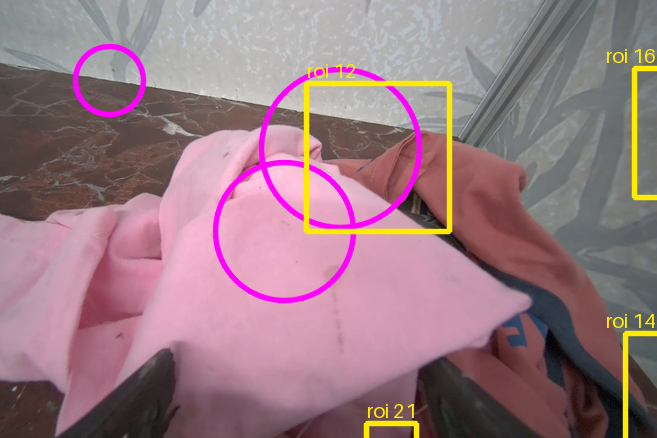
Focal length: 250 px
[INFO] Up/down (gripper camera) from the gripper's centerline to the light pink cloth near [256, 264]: Up
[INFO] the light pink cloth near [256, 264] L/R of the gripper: Left
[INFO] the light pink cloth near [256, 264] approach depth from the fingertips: 2.2 centimeters
